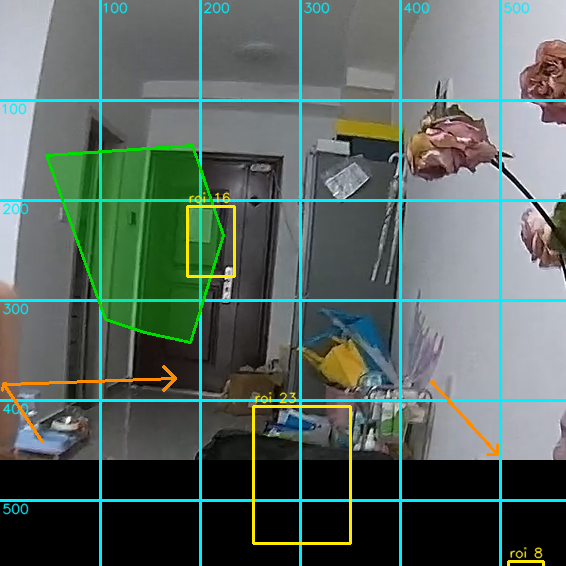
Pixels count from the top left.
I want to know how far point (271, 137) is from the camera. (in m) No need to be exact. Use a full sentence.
Point (271, 137) has a depth from the camera of 4.9 metres.
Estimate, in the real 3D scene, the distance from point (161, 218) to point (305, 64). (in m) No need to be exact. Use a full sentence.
Between point (161, 218) and point (305, 64), the distance is 1.8 metres.
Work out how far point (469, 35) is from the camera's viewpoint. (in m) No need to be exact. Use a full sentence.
The camera is separated from point (469, 35) by 1.9 metres.
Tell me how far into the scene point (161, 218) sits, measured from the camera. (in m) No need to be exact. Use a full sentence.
The depth at point (161, 218) is 4.9 metres.
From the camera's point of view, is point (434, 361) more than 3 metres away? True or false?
False
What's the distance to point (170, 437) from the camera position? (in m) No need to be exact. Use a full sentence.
The z-distance from the camera to point (170, 437) is 3.4 metres.
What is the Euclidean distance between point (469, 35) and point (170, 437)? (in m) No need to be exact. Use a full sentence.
As the crow flies, point (469, 35) to point (170, 437) is 2.9 metres.
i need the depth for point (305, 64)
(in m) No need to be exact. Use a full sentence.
The camera sees point (305, 64) at a depth of 4.1 metres.
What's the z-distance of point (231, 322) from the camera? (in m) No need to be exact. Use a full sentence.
From the viewpoint of this photo, point (231, 322) is 4.8 metres away.
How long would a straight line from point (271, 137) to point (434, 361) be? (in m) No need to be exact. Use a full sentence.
The Euclidean distance from point (271, 137) to point (434, 361) measures 3.2 metres.
